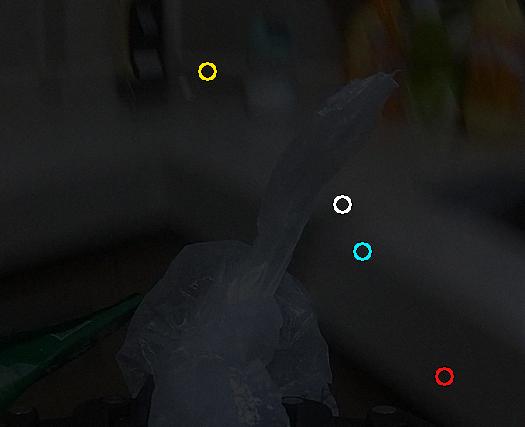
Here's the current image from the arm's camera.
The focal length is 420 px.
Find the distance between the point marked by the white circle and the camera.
22.7 cm
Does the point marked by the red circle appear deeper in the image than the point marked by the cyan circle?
no
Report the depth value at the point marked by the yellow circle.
61.4 cm
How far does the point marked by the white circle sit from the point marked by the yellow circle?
45.7 cm
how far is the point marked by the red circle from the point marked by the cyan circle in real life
6.8 cm
